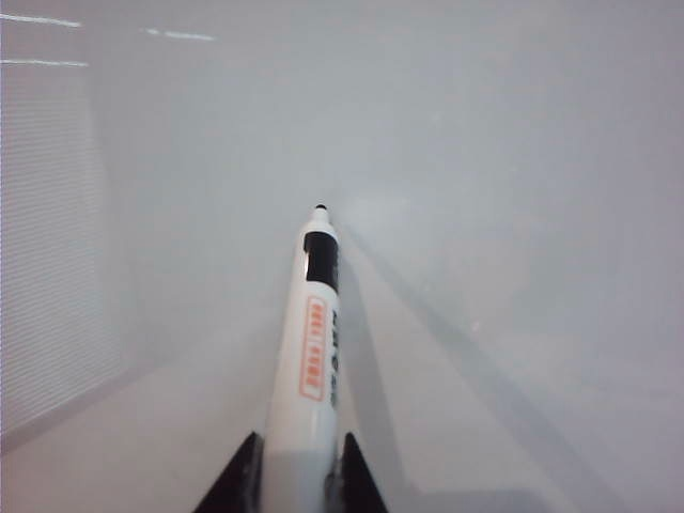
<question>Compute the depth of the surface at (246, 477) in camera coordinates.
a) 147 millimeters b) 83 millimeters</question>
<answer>b)</answer>
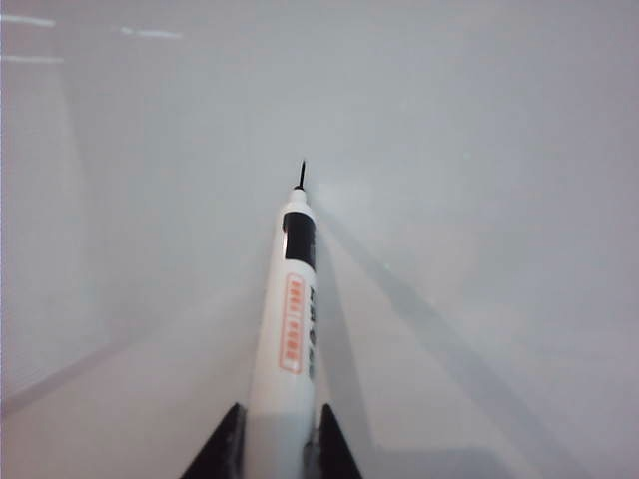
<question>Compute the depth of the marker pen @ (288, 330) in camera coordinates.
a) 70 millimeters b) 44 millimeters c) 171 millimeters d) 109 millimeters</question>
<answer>d)</answer>
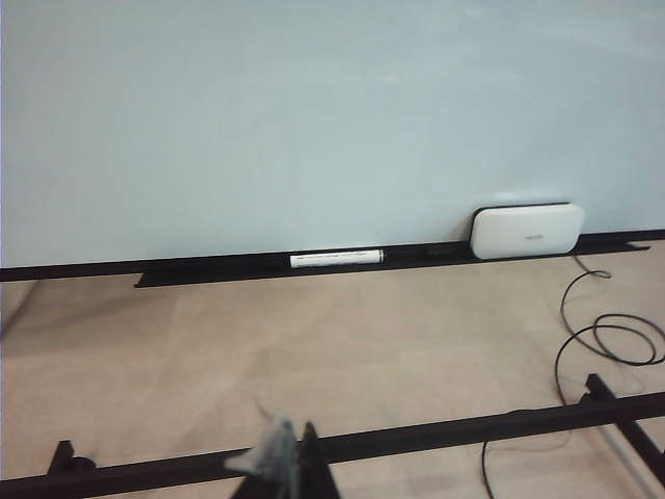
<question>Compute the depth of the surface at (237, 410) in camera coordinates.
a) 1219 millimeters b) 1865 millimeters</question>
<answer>a)</answer>
